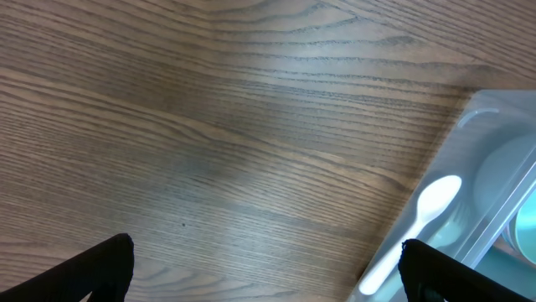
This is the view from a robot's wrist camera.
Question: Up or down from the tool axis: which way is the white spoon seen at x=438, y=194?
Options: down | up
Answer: down

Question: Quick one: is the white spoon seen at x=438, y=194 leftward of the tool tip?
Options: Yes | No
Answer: No

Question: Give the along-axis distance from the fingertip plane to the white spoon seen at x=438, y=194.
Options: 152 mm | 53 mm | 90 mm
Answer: 152 mm

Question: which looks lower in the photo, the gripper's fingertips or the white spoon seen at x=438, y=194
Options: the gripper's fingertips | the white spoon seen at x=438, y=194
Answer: the gripper's fingertips

